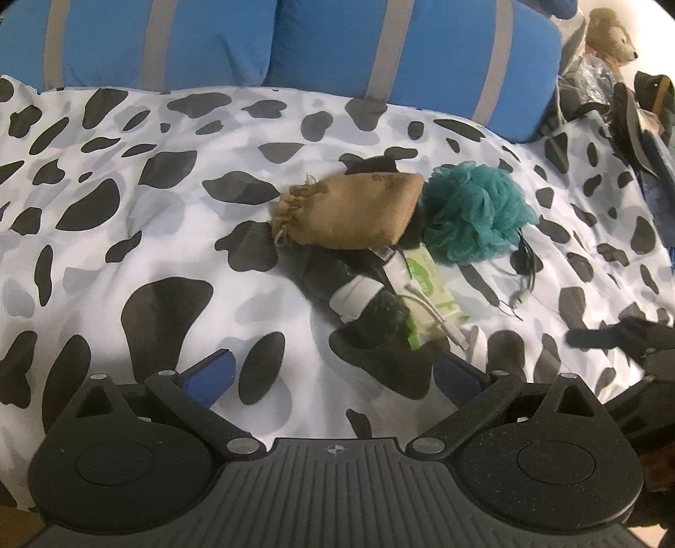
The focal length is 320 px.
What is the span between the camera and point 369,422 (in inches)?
8.50

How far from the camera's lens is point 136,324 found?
205 millimetres

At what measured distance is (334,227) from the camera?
24.2 centimetres

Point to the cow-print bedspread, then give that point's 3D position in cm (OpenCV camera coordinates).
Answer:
(126, 235), at (-20.3, -4.4, 25.4)

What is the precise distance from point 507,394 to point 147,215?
31.1cm

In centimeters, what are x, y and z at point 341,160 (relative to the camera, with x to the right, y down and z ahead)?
(0.8, -15.8, 39.0)

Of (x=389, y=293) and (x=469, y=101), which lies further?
(x=469, y=101)

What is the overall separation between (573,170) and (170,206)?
2.377 ft

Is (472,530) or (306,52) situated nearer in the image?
(472,530)

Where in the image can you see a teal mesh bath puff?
(476, 215)

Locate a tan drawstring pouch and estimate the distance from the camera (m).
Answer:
[354,215], 0.242 m

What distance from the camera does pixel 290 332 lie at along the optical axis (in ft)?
0.772

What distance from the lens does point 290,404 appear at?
206 mm

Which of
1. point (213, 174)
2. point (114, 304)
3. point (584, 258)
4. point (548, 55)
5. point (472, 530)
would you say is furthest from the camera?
point (548, 55)

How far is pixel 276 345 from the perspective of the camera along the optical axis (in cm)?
22.4

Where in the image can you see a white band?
[359,299]

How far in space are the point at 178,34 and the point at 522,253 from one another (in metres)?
0.599

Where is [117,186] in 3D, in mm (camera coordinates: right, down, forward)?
(-246, -108, 282)

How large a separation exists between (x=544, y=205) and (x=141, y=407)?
0.585m

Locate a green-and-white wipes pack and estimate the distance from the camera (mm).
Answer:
(426, 287), 272 mm

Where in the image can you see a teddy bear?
(608, 33)

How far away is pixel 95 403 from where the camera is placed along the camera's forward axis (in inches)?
2.75

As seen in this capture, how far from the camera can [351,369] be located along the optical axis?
23.4 cm
